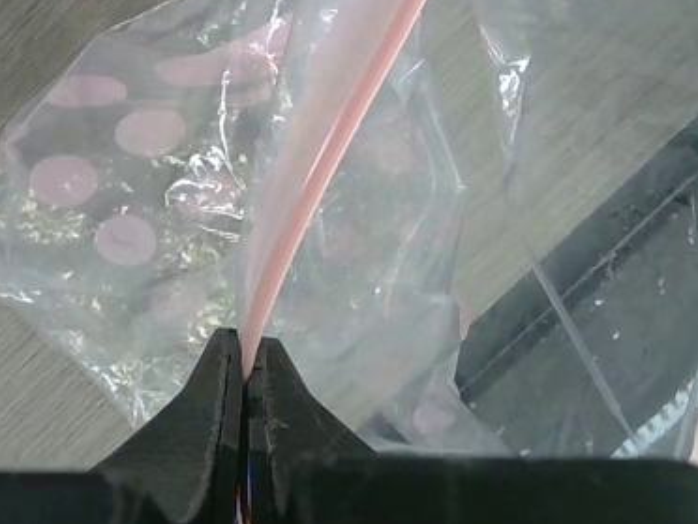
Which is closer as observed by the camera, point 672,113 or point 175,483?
point 175,483

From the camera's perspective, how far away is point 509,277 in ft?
1.308

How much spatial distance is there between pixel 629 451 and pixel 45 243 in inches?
14.73

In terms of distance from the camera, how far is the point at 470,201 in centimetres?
37.1

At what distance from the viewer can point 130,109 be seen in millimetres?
292

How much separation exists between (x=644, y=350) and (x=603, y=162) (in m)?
0.126

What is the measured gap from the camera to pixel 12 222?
0.288 meters

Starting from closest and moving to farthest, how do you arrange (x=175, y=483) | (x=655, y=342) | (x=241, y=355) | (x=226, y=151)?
(x=175, y=483), (x=241, y=355), (x=226, y=151), (x=655, y=342)

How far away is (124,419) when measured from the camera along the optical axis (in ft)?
1.127

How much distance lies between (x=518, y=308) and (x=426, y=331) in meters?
0.056

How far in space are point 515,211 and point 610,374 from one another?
0.132 metres

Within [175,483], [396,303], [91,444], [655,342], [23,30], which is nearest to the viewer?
[175,483]

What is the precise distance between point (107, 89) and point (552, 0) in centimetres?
20.5

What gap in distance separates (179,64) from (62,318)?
0.120 meters

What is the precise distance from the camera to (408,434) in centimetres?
41.7

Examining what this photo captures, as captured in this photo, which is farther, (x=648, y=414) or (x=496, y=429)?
(x=648, y=414)

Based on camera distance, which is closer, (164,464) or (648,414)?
(164,464)

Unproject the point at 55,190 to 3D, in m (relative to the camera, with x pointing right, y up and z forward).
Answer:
(-0.120, 0.029, 0.290)

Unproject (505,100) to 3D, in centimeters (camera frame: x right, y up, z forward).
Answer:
(7.3, 7.7, 35.8)

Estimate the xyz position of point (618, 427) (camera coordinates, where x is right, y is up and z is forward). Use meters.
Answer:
(0.162, -0.100, 0.468)

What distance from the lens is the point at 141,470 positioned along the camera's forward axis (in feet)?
0.252

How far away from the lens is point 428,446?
423 mm

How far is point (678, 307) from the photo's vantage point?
449 mm
